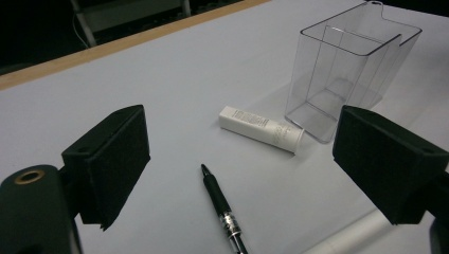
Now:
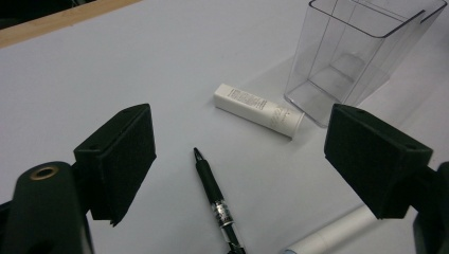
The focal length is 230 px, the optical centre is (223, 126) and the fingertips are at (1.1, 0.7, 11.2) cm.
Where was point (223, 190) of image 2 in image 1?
[230, 203]
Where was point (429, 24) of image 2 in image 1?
[408, 48]
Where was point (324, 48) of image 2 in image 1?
[318, 70]
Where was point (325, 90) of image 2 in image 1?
[323, 110]
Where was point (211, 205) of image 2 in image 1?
[219, 217]
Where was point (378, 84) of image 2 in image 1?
[371, 103]
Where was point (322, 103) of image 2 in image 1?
[321, 121]
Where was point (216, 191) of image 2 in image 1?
[224, 202]
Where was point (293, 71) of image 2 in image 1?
[291, 94]
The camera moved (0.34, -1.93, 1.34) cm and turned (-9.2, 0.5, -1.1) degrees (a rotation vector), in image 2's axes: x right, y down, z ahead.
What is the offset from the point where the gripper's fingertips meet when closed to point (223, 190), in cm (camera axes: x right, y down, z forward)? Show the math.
Same point in image 1: (230, 203)
Lens distortion: small
Corrected for the turn = (230, 203) rotated by (9.2, -0.5, 1.1) degrees = (227, 164)
Parallax in y = 164 - 190 = -26 px
Pixels from centre = 164 - 126 = 38 px
Depth = (focal length · move down - pixels from centre · move ahead) / parallax = (230 · (-1.93) - 38 · 1.34) / (-26) = (-443.9 - 50.92) / (-26) = -494.82 / (-26) = 19.0 cm
Right of the camera = (x - centre x) · depth / focal length = (223 - 223) · 19.0 / 230 = 0.0 cm
Down from the camera = (y - centre y) · depth / focal length = (190 - 126) · 19.0 / 230 = 5.3 cm
Offset = (right, down, depth) - fingertips = (0.0, 5.3, 19.0) - (1.1, 0.7, 11.2) = (-1.1, 4.6, 7.8) cm
If I closed now, would that point be between the fingertips? no
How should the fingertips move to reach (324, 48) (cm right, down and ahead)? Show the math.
Same point in image 1: (318, 70)
Lens distortion: small
Corrected for the turn = (318, 70) rotated by (9.2, -0.5, 1.1) degrees = (322, 31)
Parallax in y = 31 - 48 = -17 px
Pixels from centre = 31 - 126 = -95 px
Depth = (focal length · move down - pixels from centre · move ahead) / parallax = (230 · (-1.93) - (-95) · 1.34) / (-17) = (-443.9 - (-127.3)) / (-17) = -316.6 / (-17) = 18.6 cm
Right of the camera ≈ 8.3 cm
Down from the camera ≈ -6.4 cm
Offset = (right, down, depth) - fingertips = (8.3, -6.4, 18.6) - (1.1, 0.7, 11.2) = (7.2, -7.1, 7.4) cm
If I closed now, would that point be between the fingertips? no
